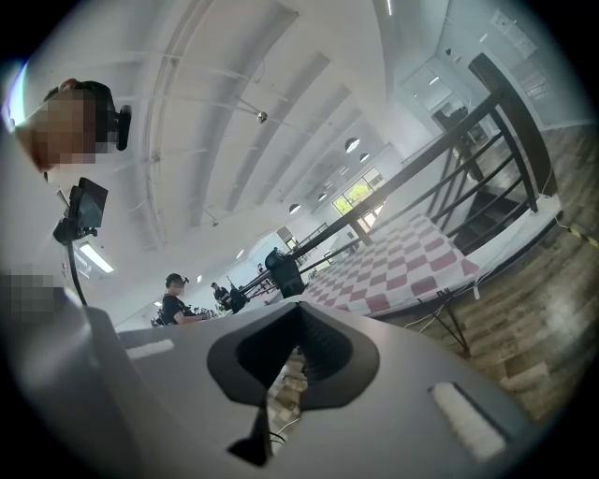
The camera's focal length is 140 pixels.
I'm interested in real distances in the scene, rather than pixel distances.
distance pixel (240, 176) and pixel (256, 122) -> Somewhere around 1.84m.
Who is nearer to the camera, pixel (421, 278) or pixel (315, 217)? -> pixel (421, 278)
Distance from camera to the checkered table: does it exceed 1m? -> no
